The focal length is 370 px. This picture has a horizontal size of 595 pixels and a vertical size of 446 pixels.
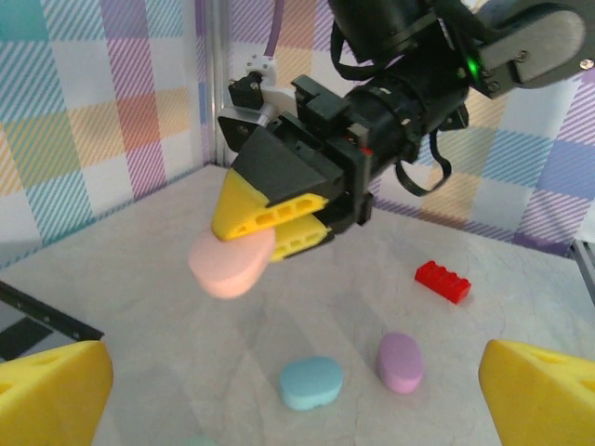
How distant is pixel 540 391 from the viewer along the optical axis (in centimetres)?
7.0

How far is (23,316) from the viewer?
0.341m

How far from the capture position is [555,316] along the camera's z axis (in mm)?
459

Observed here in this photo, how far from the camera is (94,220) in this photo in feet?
1.970

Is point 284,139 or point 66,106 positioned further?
point 66,106

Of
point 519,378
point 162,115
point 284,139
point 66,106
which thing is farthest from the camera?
point 162,115

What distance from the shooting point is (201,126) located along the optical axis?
805 mm

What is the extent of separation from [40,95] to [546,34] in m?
0.549

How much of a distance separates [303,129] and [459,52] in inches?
4.77

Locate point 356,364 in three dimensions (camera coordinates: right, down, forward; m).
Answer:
(0.066, 0.144, 0.372)

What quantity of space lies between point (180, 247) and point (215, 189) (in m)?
0.208

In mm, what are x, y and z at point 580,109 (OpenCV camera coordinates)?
(450, -179, 563)

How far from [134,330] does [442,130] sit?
0.360 meters

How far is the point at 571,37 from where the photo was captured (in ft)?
0.650

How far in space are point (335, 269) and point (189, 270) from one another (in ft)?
0.652

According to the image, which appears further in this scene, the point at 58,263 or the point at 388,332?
the point at 58,263

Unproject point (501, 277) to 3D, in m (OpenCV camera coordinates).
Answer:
(0.303, 0.077, 0.524)

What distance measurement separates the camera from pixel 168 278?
46.9 cm

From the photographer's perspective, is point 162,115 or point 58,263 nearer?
point 58,263

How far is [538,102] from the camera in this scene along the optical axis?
1.905ft

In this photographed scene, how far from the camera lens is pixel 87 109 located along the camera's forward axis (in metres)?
0.543

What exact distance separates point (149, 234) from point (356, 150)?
1.436ft

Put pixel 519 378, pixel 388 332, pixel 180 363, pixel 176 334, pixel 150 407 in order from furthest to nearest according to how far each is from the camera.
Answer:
pixel 388 332
pixel 176 334
pixel 180 363
pixel 150 407
pixel 519 378
